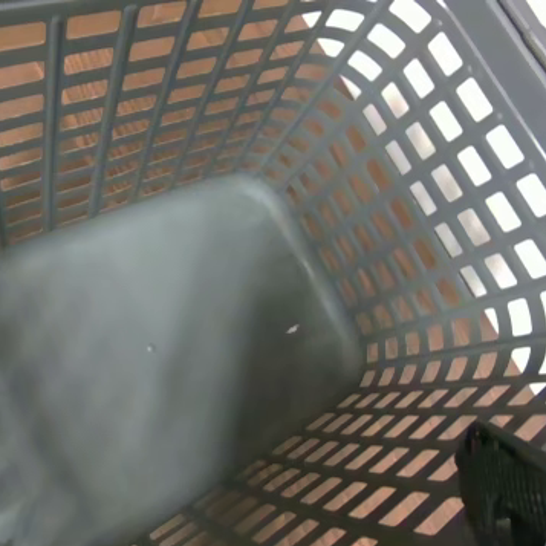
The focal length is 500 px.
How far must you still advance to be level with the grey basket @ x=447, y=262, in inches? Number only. 10.5
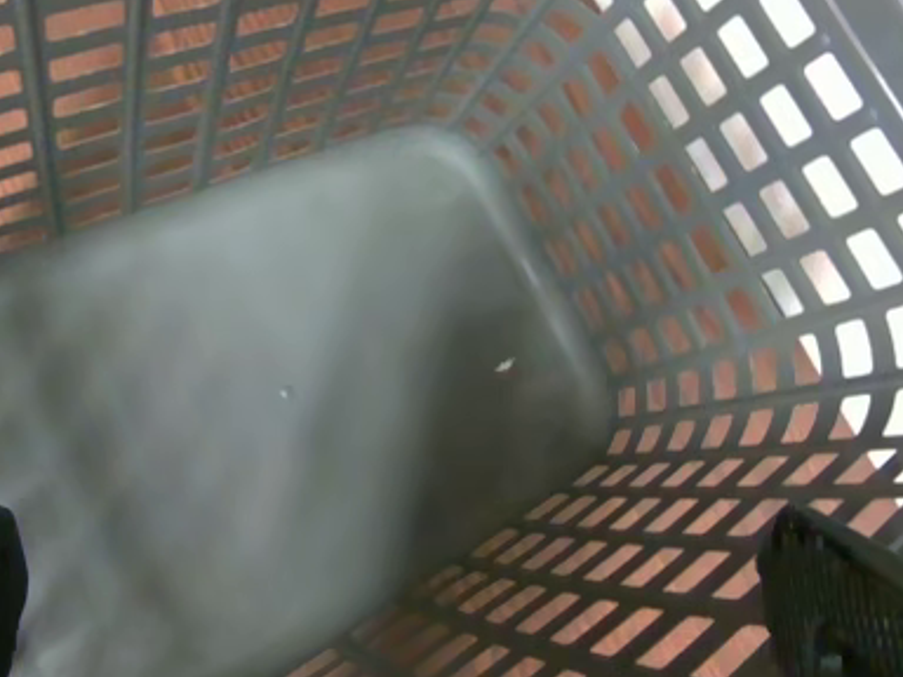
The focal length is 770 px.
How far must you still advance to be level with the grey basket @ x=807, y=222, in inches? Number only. 9.6
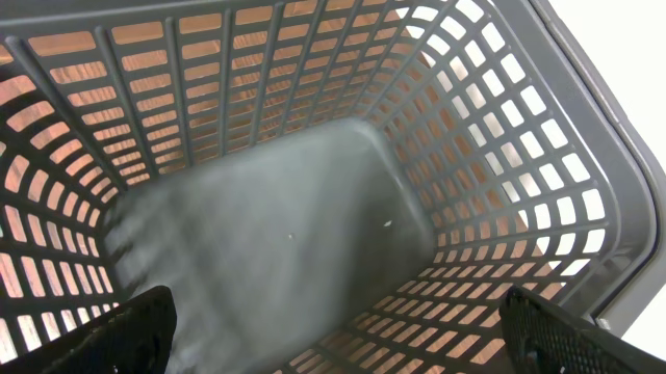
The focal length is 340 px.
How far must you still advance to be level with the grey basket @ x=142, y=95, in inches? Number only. 7.3
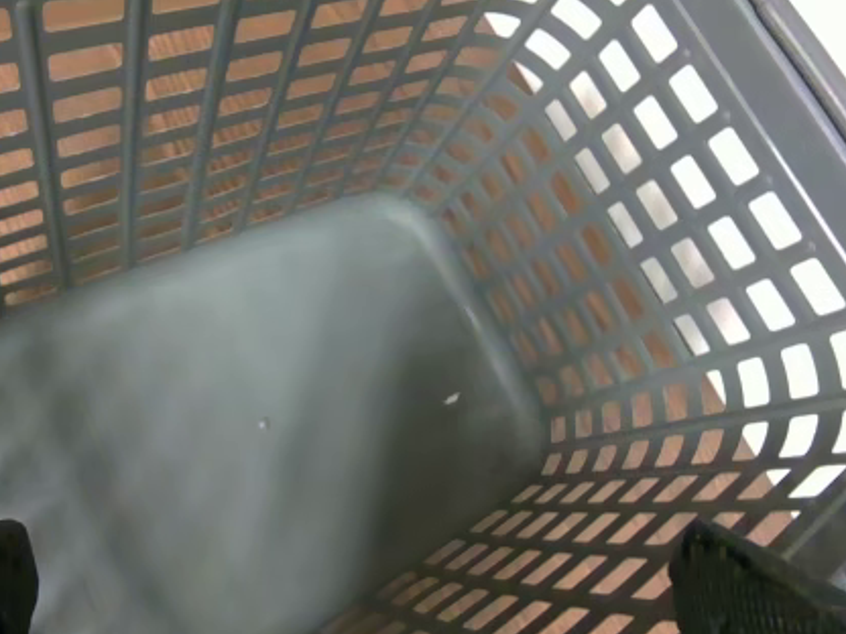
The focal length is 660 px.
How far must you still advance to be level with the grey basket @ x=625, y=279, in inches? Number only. 10.8
